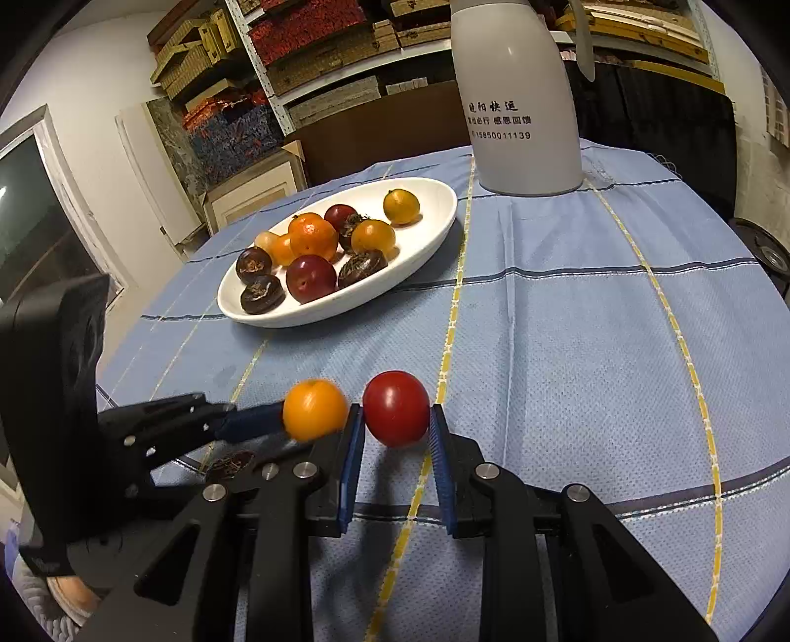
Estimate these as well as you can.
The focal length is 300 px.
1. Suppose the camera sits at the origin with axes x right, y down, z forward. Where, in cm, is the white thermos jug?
11.7, -24.8, 21.1
